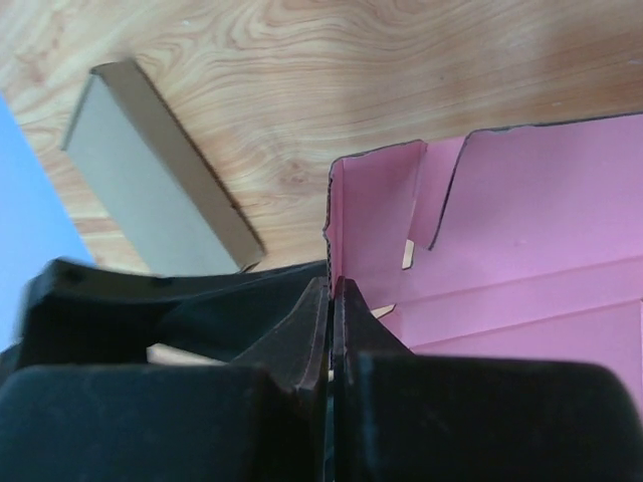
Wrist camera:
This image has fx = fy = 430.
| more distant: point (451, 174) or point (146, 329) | point (146, 329) |
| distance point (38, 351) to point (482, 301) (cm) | 16.6 |
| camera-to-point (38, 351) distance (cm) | 14.4 |
